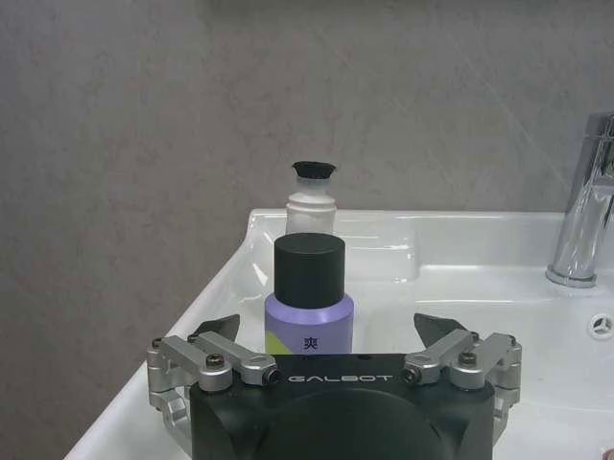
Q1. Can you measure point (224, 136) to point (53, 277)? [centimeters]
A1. 34.7

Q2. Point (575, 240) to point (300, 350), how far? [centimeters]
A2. 39.9

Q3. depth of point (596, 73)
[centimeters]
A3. 44.5

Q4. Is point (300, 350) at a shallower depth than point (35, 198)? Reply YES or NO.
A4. YES

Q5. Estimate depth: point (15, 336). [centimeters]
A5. 60.2

